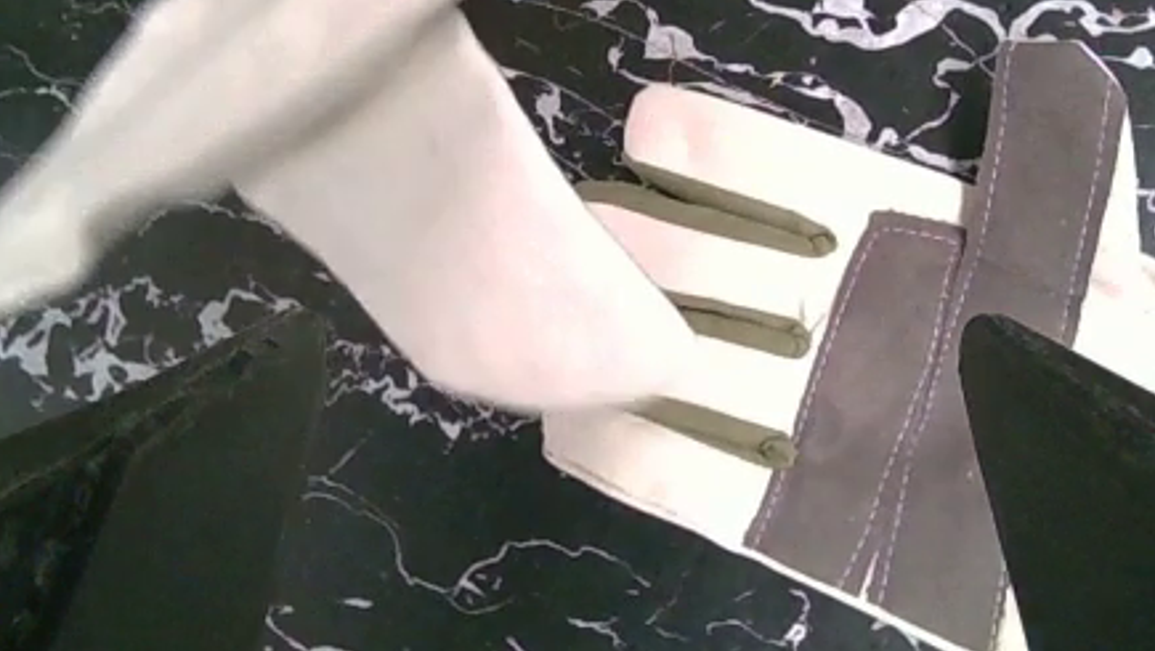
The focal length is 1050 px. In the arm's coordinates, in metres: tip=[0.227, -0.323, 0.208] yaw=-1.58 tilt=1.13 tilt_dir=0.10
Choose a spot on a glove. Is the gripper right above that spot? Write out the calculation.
Glove: pixel (829, 267)
Spot straight below the gripper: (790, 413)
Error right in the image ≈ 0.015 m
Error up in the image ≈ 0.046 m
Image right, in the arm's axes = (cos(yaw), sin(yaw)) = (cos(-1.58), sin(-1.58)) = (-0.009, -1.000)
Image up, in the arm's axes = (-sin(yaw), cos(yaw)) = (1.000, -0.009)
Move = error right × image right + error up × image up = 0.015 × (-0.009, -1.000) + 0.046 × (1.000, -0.009) = (0.046, -0.015) m
Goal = tip + move = (0.227, -0.323) + (0.046, -0.015) = (0.273, -0.338) m
Length of the move = √(0.046² + (-0.015)²) = 0.048 m
Lined up (within 0.02 m)? 0.048 ≥ 0.02, so no
